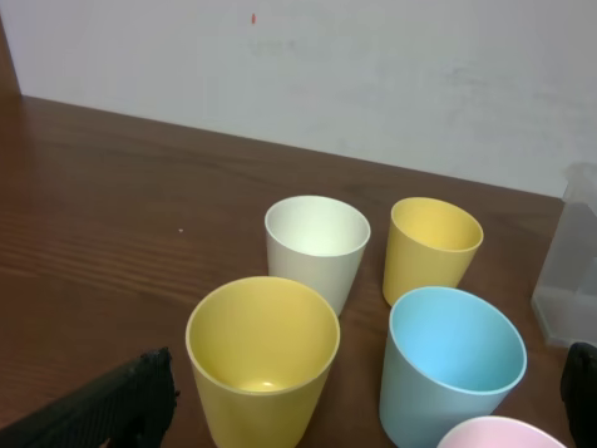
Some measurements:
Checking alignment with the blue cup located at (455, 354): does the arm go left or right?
right
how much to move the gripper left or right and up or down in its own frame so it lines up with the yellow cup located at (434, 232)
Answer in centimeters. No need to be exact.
right: 7 cm / down: 9 cm
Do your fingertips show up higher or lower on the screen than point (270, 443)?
higher
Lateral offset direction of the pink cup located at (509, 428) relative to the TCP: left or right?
right
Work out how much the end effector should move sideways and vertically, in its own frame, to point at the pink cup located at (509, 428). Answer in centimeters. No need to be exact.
right: 8 cm / down: 11 cm
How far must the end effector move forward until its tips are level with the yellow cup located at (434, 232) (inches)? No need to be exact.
about 10 in
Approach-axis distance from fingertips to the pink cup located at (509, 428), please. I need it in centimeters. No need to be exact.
about 7 cm
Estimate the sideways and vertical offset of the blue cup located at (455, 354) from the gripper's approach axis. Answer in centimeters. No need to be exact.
right: 6 cm / down: 13 cm
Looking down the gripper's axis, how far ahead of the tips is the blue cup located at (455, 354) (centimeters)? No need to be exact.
about 13 cm
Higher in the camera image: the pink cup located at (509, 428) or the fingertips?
the fingertips
